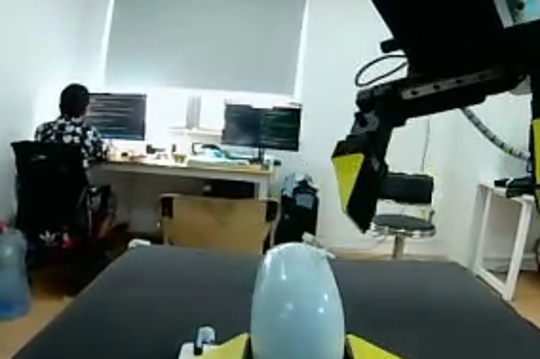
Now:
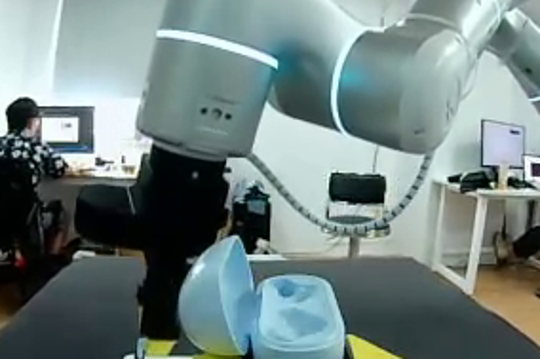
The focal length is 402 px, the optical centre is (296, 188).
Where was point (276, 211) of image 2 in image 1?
[323, 206]
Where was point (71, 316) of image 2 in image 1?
[128, 303]
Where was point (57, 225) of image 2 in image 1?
[106, 209]
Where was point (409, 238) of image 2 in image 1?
[454, 240]
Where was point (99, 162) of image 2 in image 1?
[150, 150]
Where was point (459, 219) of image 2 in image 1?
[502, 223]
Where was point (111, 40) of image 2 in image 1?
[164, 31]
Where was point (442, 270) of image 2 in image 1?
[483, 274]
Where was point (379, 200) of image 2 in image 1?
[426, 200]
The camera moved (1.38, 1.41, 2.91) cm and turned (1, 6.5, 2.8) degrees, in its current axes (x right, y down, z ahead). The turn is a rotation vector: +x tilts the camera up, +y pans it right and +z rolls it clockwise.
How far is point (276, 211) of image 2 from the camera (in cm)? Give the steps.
Same point in image 1: (323, 206)
Lens distortion: small
Without the rotation = (323, 206) rotated by (-1, -6.5, -2.8) degrees = (278, 213)
Parallax in x = 278 - 276 = 2 px, too small to triangulate
Depth ≈ 299.0 cm
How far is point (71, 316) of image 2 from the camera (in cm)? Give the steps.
Same point in image 1: (128, 303)
Lens distortion: too large to triangulate
Depth ≈ 44.6 cm
